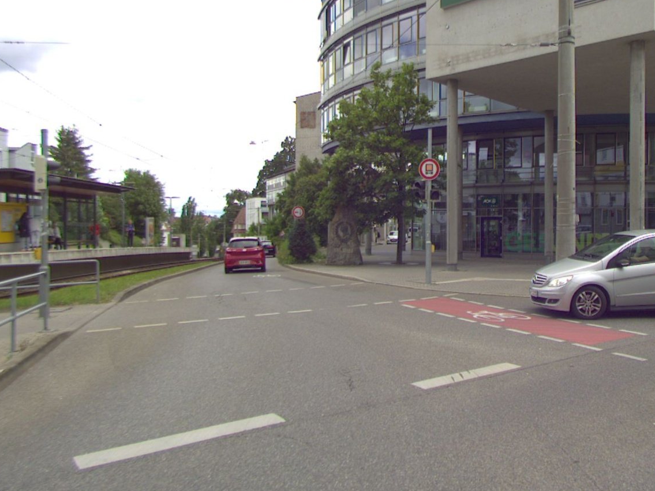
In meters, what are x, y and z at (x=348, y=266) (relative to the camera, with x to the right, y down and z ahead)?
(0.87, 0.81, 23.24)

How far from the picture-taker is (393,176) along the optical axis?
23.5 meters

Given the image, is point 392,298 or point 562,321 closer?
point 562,321

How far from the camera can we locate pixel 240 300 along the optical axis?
43.2ft

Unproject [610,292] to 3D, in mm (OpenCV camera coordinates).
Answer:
(5039, 820, 9690)

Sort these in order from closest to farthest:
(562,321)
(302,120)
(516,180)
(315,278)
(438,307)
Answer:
(562,321) < (438,307) < (315,278) < (516,180) < (302,120)

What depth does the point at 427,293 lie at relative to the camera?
45.2ft

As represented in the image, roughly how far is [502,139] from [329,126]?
1055 cm

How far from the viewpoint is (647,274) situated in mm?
9653

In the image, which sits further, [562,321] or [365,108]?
[365,108]

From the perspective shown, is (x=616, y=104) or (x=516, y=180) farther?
(x=516, y=180)

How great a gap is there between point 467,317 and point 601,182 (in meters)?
22.4

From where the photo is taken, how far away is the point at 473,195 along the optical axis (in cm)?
3264

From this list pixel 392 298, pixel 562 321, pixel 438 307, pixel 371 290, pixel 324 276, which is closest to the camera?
pixel 562 321

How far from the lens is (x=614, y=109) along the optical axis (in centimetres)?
2561

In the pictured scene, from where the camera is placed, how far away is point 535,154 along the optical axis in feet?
97.7

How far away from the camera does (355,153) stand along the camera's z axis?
77.1ft

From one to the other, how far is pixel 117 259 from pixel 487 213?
2045cm

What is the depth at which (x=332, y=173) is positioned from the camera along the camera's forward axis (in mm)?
26455

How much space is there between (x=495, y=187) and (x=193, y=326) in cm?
2477

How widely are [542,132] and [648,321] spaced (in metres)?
22.4

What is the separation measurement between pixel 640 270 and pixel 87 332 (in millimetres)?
9178

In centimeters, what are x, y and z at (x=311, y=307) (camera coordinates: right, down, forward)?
(-29, 119, 1169)
